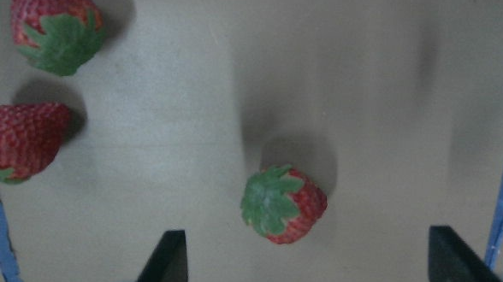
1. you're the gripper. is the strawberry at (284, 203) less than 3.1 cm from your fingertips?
Yep.
